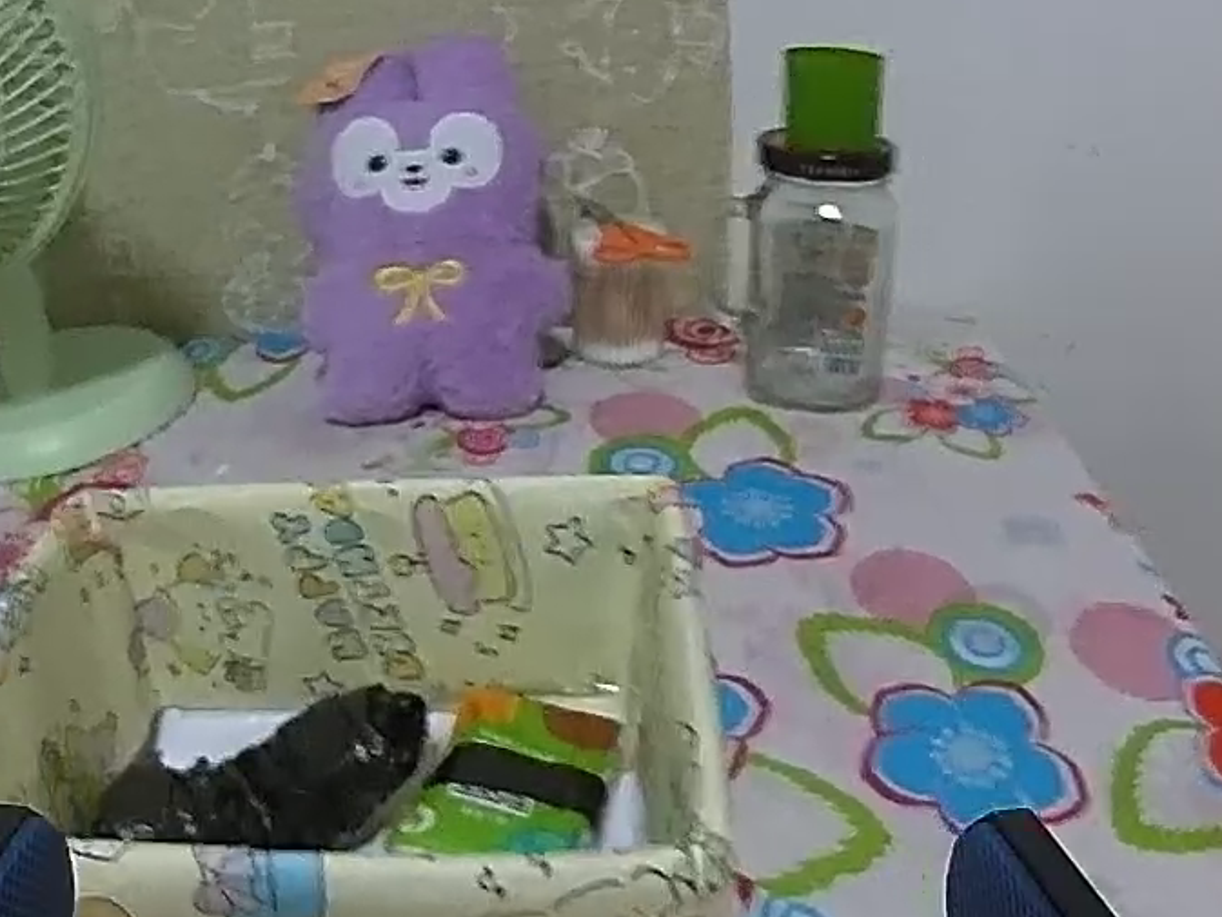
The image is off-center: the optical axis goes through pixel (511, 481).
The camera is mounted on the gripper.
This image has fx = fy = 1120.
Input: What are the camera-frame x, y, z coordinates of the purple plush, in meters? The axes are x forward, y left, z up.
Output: [0.559, 0.039, 0.104]
